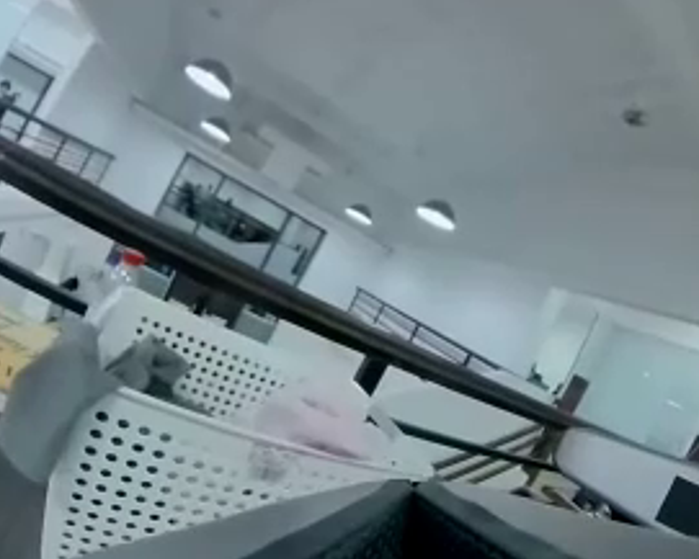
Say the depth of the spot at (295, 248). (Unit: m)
6.434 m
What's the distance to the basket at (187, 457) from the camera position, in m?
0.276 m
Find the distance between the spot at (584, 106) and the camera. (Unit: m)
3.088 m
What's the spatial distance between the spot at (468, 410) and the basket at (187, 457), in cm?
306.7 cm
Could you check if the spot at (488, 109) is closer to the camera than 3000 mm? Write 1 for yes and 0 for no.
0
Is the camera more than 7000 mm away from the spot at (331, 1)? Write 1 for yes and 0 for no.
0
